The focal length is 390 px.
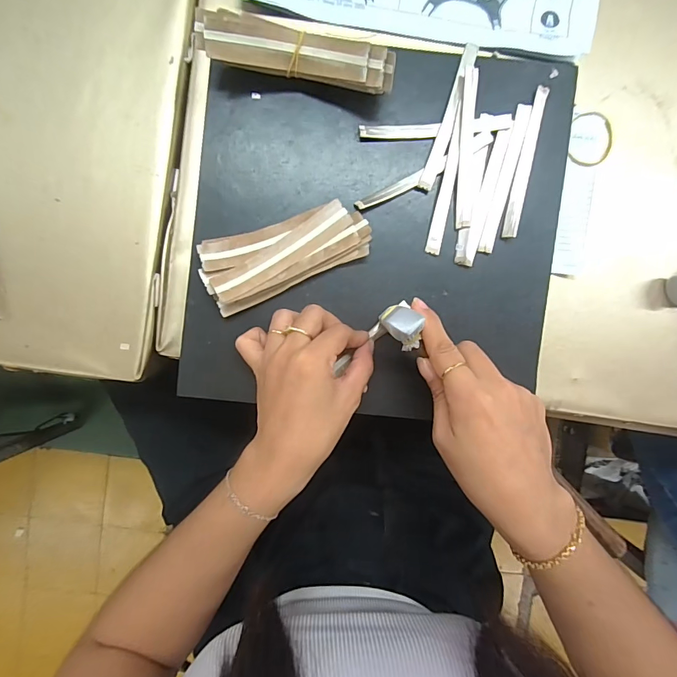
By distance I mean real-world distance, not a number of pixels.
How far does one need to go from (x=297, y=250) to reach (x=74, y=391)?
1.004 m

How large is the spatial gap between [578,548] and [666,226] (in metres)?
0.296

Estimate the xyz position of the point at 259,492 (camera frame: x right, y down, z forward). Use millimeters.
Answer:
(-54, 106, 269)

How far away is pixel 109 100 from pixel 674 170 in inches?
19.62

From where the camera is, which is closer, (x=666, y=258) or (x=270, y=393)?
(x=270, y=393)

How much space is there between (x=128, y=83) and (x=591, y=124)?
0.401 meters

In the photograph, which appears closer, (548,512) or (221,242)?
(548,512)

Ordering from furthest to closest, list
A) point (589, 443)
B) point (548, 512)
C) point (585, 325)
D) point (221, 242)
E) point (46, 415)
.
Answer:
point (46, 415) > point (589, 443) > point (585, 325) > point (221, 242) > point (548, 512)

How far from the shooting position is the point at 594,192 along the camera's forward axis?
13.80 inches

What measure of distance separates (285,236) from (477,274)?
16.3cm

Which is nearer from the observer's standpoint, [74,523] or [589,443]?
[589,443]

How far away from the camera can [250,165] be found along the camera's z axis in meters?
0.323

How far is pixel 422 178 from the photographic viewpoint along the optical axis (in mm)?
322

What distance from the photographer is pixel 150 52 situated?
0.331 metres

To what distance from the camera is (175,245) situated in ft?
1.142

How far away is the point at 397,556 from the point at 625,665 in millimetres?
171

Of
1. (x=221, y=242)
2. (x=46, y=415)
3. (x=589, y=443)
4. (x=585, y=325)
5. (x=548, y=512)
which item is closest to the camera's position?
(x=548, y=512)

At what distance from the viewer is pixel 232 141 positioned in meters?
0.321

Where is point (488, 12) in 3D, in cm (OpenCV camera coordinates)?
(12.9, -28.1, 34.1)

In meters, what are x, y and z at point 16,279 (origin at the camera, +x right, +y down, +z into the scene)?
(-0.281, -0.051, 0.339)

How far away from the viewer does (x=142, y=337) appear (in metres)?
0.343

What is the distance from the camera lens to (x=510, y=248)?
1.090 ft

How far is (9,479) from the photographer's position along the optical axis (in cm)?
102.3
